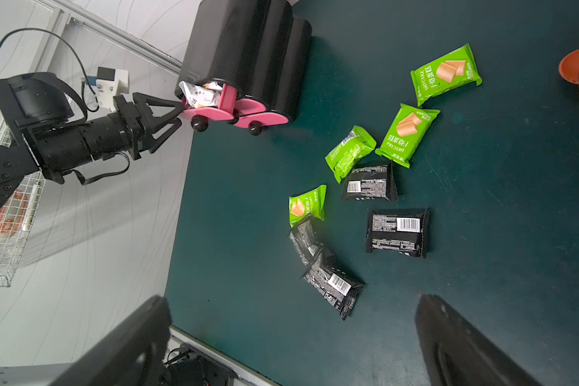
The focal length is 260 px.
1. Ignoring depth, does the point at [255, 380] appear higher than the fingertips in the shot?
No.
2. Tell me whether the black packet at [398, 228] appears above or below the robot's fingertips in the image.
Above.
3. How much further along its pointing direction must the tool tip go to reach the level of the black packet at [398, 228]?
Approx. 19.6 cm.
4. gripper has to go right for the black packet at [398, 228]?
Yes.
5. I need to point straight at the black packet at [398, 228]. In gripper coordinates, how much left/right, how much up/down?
Right by 13.5 cm and down by 12.1 cm.
